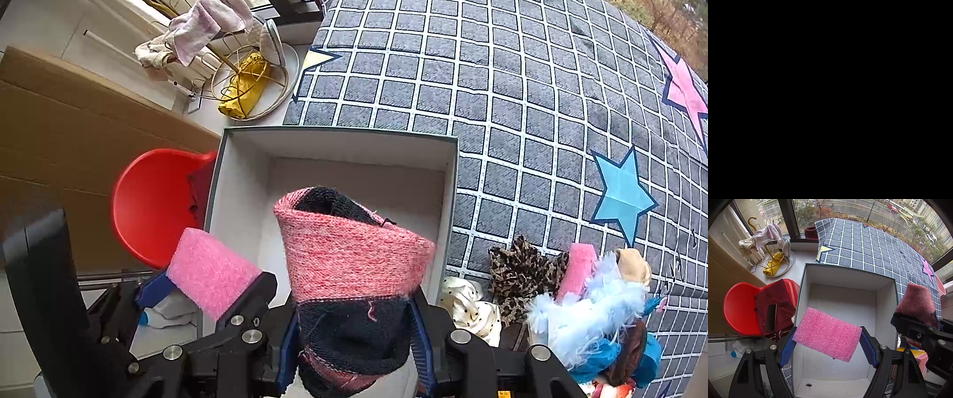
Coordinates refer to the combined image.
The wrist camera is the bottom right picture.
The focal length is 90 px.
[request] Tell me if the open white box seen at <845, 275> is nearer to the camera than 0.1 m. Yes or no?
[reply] no
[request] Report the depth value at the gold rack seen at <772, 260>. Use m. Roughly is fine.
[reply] Looks like 0.75 m.
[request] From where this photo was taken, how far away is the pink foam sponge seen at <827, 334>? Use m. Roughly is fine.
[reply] Its depth is about 0.09 m.
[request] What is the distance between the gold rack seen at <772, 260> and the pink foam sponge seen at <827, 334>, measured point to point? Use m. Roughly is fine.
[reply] ~0.98 m
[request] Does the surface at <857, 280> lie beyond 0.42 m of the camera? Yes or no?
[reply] no
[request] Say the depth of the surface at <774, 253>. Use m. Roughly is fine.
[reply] The surface at <774, 253> sits about 0.80 m away.
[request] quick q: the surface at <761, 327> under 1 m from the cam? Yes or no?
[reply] yes
